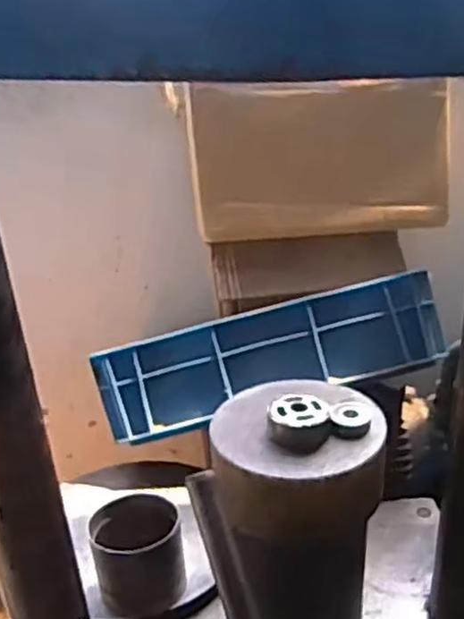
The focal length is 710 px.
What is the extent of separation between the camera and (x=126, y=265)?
1.097 metres

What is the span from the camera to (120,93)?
3.295ft

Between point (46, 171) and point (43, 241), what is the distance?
106 millimetres

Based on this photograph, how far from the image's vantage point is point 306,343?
0.864 metres

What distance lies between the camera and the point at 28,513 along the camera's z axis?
56.2 centimetres

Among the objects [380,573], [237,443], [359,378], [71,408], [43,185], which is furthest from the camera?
[71,408]

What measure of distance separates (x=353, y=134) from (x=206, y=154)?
174mm

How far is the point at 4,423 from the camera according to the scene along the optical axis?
528 millimetres

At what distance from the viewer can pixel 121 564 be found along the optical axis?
2.230ft

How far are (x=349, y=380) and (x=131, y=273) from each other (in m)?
0.402

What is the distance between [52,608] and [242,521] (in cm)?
18.2

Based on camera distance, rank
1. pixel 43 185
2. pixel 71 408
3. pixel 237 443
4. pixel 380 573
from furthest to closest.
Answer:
pixel 71 408, pixel 43 185, pixel 380 573, pixel 237 443

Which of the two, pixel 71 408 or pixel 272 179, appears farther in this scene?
pixel 71 408

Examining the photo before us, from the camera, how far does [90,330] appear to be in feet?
3.785

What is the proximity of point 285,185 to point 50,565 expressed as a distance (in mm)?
499

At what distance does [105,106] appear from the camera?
3.296ft

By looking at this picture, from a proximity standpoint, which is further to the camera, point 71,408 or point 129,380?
point 71,408

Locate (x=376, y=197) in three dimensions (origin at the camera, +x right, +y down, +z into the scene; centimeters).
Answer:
(18.0, -13.5, 87.4)

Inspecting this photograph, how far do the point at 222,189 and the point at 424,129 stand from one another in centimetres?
25.0

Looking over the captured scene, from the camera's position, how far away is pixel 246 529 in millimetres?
570

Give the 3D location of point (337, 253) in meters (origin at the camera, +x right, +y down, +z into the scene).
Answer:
(0.139, -0.070, 0.921)

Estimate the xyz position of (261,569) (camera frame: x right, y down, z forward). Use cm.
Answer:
(2.5, 21.9, 58.0)

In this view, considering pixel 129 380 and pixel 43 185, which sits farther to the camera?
pixel 43 185
